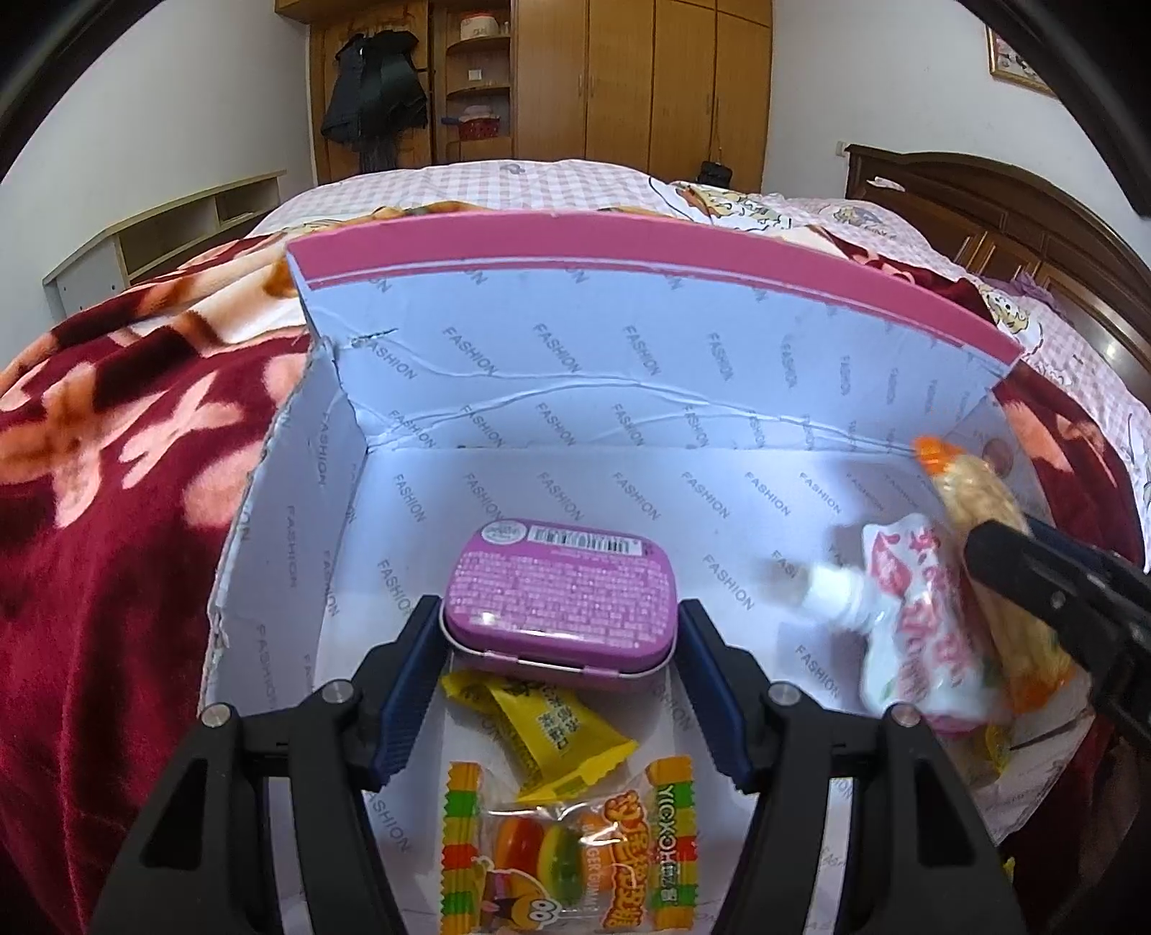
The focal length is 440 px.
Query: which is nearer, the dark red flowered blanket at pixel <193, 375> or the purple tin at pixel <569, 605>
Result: Pretty sure it's the purple tin.
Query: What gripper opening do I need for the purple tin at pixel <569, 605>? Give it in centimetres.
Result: 5.6 centimeters
